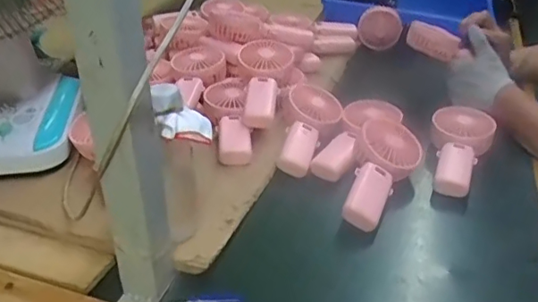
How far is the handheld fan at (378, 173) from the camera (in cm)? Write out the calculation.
Opposite edges: (404, 125), (342, 216)
Physical span ≈ 14.3 cm
Apparent span = √((404 - 342)² + (216 - 125)²) = 110 px
Focal length ≈ 540 px
Distance = focal length × physical span / apparent span = 540 × 14.3 / 110 = 70.2 cm
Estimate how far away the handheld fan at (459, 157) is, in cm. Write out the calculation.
Opposite edges: (463, 106), (463, 197)
Physical span ≈ 13.0 cm
Apparent span = 197 - 106 = 91 px
Distance = focal length × physical span / apparent span = 540 × 13.0 / 91 = 77.1 cm
